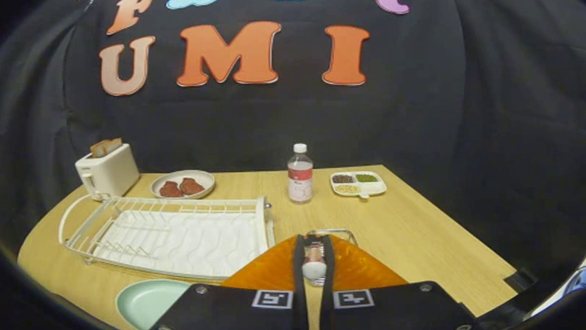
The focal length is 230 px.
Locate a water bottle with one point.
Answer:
[300, 174]

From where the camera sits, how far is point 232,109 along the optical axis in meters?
0.72

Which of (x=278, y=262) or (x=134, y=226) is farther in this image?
(x=134, y=226)

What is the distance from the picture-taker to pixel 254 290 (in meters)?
0.08

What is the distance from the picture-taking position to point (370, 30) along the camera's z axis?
668 millimetres

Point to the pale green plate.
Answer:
(149,302)

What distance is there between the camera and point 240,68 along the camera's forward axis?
2.203 feet

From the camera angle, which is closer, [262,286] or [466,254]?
[262,286]

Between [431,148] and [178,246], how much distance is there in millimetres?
942

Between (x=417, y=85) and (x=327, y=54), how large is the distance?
0.37 metres

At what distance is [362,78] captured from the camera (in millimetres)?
730

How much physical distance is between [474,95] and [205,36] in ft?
3.45

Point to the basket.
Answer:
[337, 232]

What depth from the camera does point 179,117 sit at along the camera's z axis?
0.70m

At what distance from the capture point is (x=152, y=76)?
62.8cm

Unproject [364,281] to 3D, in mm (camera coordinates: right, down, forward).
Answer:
(31, 50, 85)

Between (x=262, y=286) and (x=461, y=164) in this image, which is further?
(x=461, y=164)

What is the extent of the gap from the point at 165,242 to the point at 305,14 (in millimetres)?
772

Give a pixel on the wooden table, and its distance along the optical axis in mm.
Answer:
[416,234], 481 mm

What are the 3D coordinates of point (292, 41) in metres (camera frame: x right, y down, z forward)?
(-0.002, -0.398, 0.660)

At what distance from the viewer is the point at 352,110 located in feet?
2.52

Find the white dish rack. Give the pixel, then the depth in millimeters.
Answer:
[169,237], 429 millimeters

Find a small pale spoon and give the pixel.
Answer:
(313, 269)
